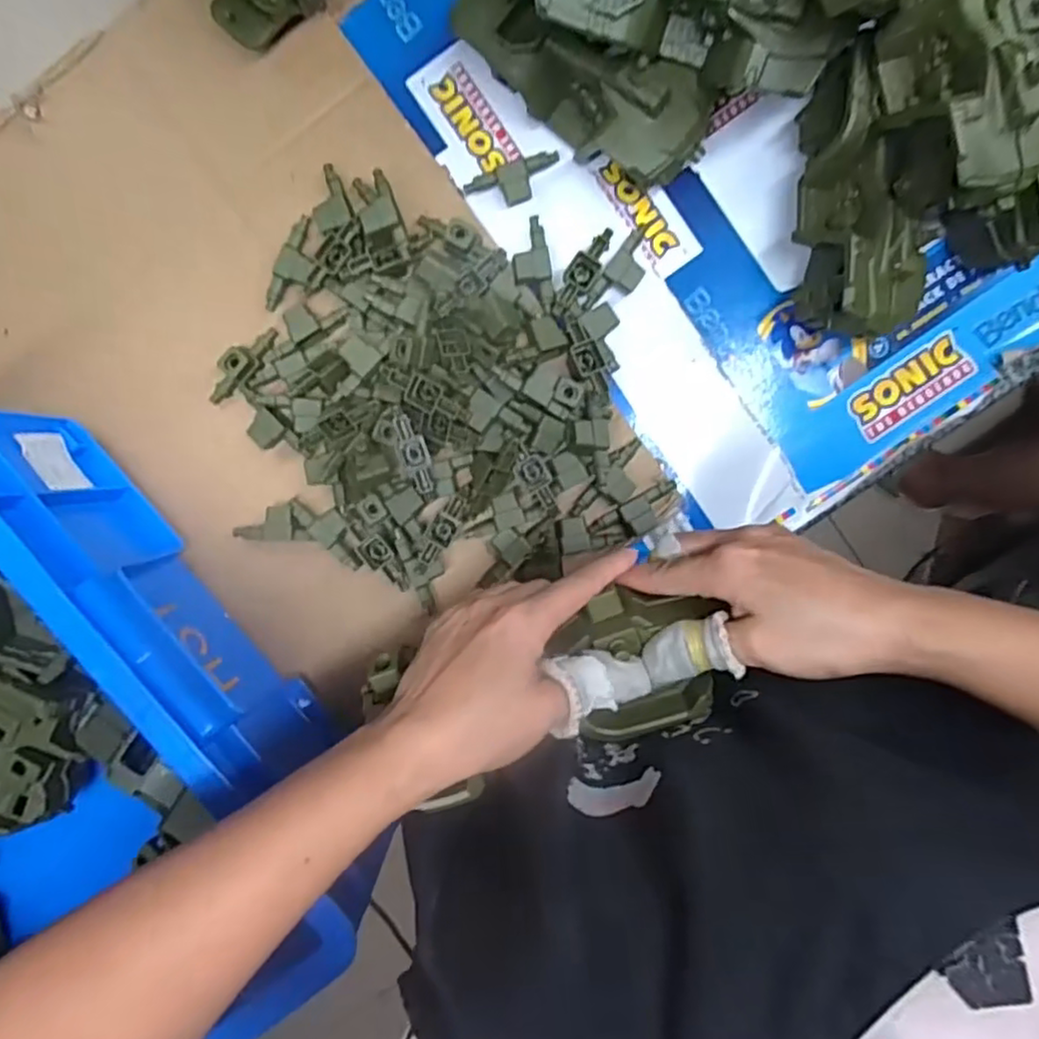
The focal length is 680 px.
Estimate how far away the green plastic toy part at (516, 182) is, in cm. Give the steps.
Edges: (463, 194), (559, 159)
Real size ≈ 7.1 cm
Size in pixels = √((559 − 463)² + (194 − 159)²) = 102 px
Distance from the camera = focal length × real size / size in pixels = 680 × 7.1 / 102 = 47.3 cm
